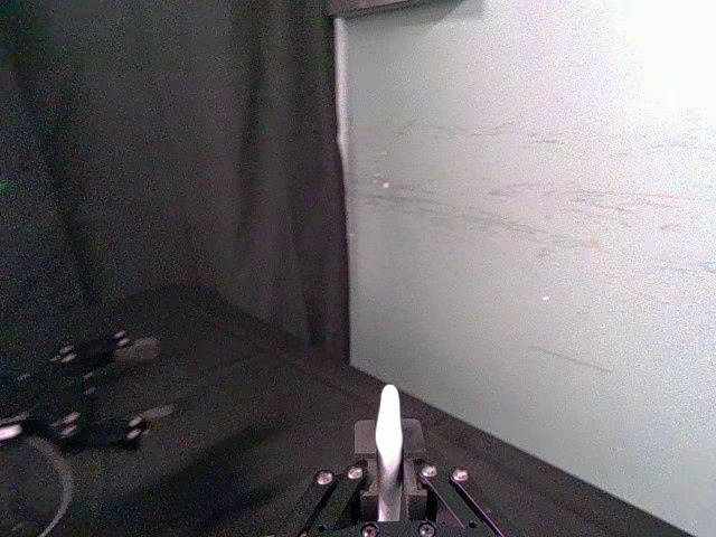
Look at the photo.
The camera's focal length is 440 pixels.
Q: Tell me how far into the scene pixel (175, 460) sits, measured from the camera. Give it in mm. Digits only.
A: 431
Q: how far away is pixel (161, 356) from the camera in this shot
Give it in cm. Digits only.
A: 61.4
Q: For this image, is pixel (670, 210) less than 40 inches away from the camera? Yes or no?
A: yes
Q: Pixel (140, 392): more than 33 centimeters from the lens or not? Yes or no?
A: yes
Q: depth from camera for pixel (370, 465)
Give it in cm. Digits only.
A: 13.9
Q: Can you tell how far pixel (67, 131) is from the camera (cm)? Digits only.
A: 66.9
